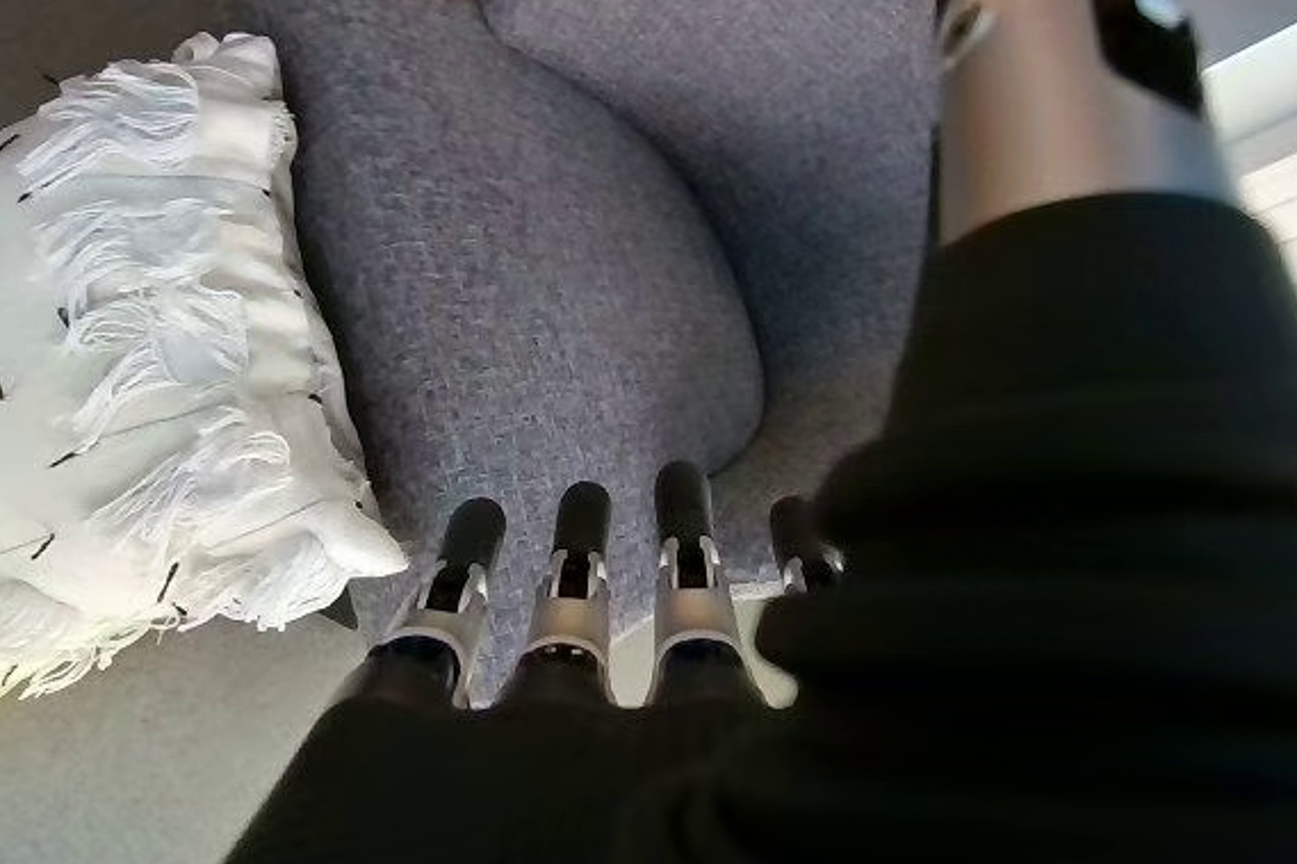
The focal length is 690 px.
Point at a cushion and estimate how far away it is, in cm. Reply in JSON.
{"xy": [101, 368], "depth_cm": 36.7}
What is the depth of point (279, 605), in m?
0.38
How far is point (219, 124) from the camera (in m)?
0.44
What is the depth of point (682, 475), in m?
0.14
